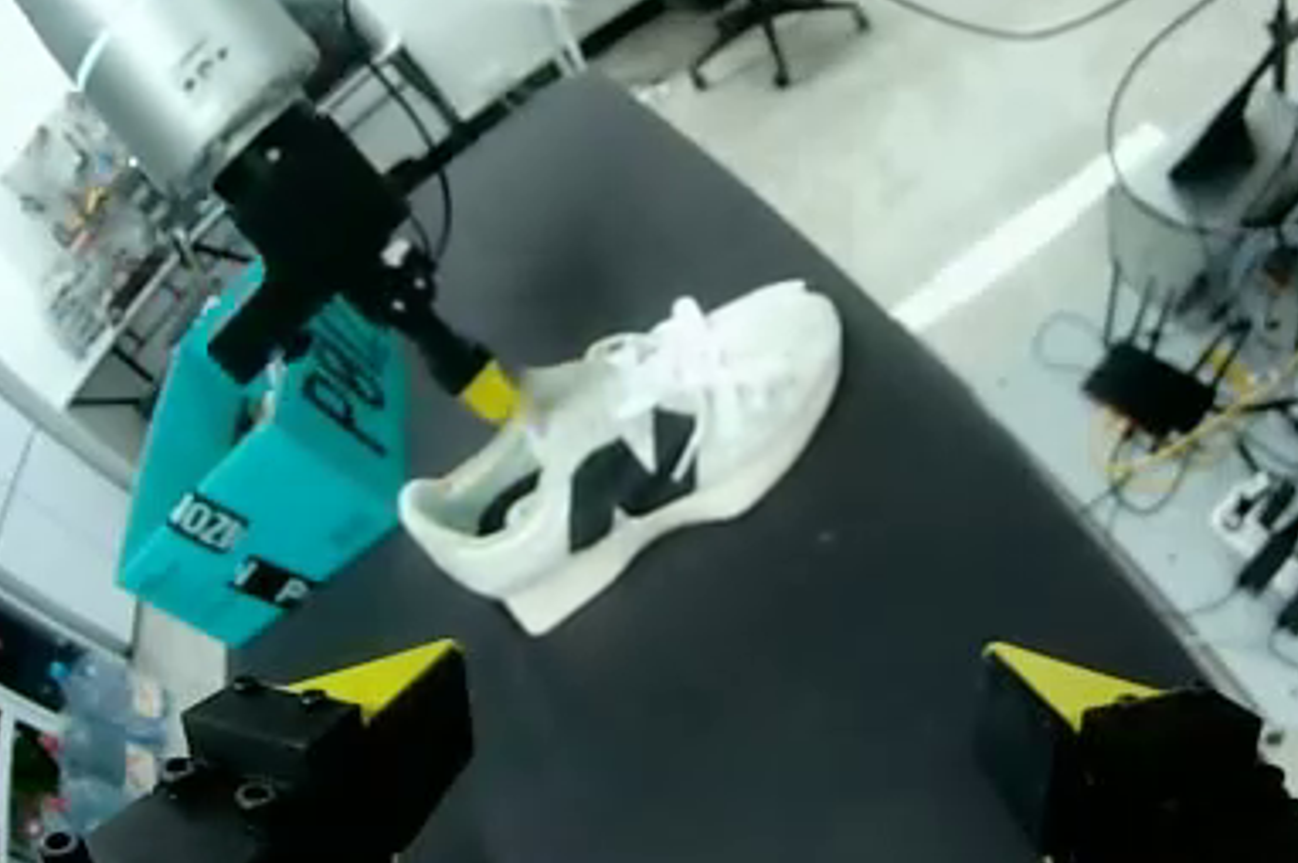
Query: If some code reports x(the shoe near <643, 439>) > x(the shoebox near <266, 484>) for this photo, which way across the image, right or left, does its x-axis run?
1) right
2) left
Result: 1)
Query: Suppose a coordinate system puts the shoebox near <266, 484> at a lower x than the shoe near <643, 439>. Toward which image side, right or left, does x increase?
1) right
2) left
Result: 1)
